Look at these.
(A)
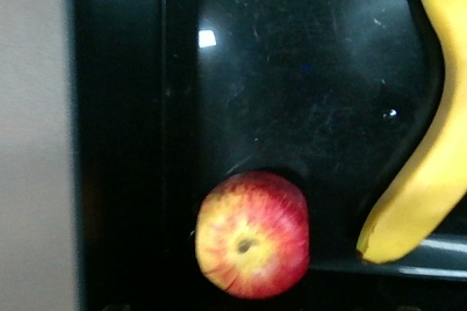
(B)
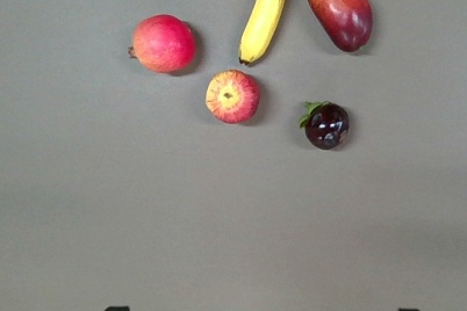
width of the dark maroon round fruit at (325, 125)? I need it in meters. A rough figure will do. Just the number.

0.06

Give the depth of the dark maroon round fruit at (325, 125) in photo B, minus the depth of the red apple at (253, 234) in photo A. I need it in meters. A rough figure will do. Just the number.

0.33

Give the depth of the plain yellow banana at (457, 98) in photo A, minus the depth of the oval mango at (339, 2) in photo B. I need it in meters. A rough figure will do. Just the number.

-0.30

